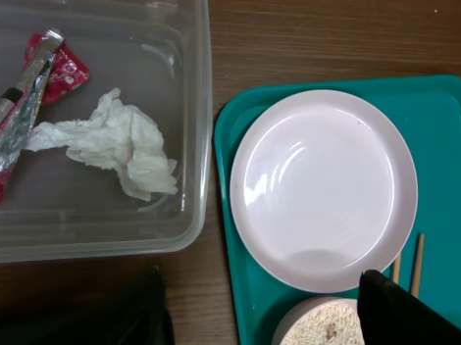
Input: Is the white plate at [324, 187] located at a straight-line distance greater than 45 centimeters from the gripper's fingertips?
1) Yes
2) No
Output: 2)
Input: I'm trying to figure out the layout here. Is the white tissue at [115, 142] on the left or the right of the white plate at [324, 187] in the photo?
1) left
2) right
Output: 1)
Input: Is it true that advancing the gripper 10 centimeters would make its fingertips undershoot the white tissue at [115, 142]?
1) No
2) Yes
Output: 2)
